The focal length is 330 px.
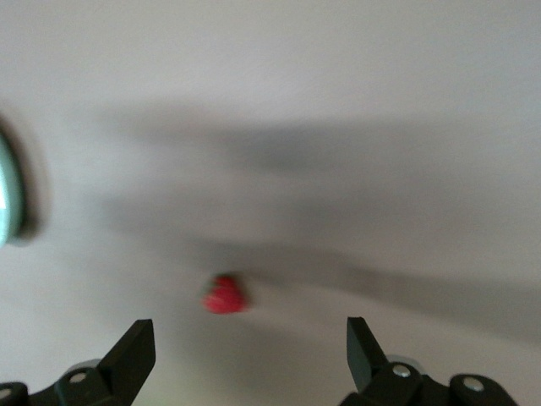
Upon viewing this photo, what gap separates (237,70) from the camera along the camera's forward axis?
0.230 meters

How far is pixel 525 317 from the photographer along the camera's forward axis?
0.179 meters

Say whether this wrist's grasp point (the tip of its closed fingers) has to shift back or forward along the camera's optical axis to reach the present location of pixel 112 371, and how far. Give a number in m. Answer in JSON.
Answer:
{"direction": "back", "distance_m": 0.051}

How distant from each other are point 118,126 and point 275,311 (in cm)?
22.0

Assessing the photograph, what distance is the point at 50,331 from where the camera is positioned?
1.561 ft

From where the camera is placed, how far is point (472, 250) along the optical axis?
18.5 centimetres

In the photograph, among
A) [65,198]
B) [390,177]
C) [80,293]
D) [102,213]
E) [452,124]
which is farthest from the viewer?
[80,293]

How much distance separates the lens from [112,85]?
0.972 ft

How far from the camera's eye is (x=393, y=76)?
18.3cm

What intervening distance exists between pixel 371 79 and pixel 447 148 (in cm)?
5.8

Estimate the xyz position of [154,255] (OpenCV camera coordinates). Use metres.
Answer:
(-0.116, 0.050, 0.321)

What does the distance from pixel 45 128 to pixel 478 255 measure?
0.429 m

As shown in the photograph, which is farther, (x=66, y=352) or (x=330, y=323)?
(x=66, y=352)

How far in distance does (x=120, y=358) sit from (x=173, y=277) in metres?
0.202

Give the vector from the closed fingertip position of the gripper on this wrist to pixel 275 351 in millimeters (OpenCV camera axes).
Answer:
(14, 63, 108)

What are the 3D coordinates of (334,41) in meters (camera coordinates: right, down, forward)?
(0.037, -0.097, 0.194)

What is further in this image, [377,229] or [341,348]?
[341,348]

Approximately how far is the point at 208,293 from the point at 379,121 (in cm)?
20.3

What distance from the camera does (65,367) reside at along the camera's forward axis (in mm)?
478

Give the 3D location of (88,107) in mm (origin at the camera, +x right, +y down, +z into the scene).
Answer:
(-182, -95, 320)

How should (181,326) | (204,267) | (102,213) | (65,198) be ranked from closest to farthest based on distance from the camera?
(204,267) < (181,326) < (102,213) < (65,198)

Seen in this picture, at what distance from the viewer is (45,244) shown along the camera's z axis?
1.395 ft

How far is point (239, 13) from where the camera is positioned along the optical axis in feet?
0.719

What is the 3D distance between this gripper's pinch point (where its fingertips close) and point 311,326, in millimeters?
100

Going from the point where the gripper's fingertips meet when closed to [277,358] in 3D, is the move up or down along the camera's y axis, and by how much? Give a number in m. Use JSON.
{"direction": "down", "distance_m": 0.069}

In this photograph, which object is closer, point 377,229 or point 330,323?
point 377,229
